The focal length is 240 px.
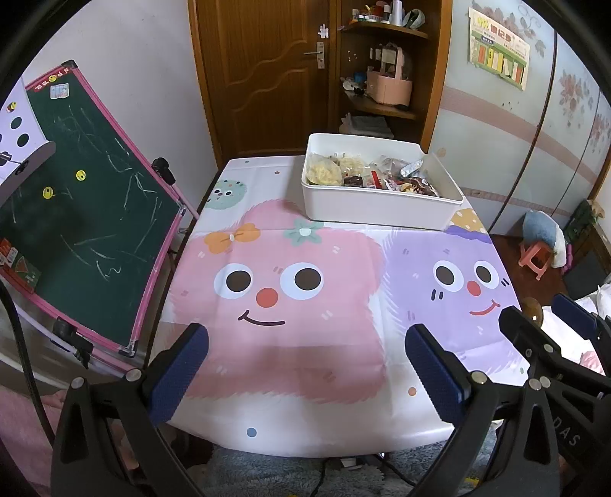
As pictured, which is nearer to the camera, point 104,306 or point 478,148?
point 104,306

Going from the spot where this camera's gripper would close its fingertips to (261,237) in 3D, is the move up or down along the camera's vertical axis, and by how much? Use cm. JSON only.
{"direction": "up", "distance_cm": 7.4}

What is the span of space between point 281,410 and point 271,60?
64.40 inches

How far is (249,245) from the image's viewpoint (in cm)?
41.4

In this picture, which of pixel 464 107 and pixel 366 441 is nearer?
pixel 366 441

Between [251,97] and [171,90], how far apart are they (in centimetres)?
56.7

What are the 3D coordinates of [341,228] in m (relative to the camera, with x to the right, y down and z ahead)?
(0.070, -0.057, 0.434)

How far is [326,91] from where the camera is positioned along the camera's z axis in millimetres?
1230

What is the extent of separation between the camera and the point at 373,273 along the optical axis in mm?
370

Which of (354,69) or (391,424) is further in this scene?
(354,69)

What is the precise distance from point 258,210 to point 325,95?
125.6 cm

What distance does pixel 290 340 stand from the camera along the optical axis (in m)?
0.305

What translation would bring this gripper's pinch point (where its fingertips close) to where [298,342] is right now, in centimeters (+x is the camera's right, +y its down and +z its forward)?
(-0.7, 7.8, 17.4)

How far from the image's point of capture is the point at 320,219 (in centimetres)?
43.8

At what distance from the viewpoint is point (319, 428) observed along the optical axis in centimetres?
23.0

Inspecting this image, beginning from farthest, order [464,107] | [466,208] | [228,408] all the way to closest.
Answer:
[464,107]
[466,208]
[228,408]

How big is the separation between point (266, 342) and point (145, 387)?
0.842ft

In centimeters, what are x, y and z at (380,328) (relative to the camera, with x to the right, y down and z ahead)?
(10.8, 9.9, 31.1)

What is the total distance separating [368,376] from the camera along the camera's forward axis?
270 mm

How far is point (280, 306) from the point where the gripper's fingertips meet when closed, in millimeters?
214

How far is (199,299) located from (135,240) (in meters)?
0.329

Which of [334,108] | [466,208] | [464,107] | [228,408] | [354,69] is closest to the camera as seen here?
[228,408]

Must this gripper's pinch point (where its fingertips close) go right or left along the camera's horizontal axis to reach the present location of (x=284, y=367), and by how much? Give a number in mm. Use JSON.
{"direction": "left", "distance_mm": 25}

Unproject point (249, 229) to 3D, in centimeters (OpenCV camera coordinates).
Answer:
(-10.4, -5.7, 43.9)

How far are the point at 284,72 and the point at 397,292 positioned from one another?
147.2 cm

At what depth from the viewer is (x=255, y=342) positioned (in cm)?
30.4

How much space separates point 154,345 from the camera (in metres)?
0.295
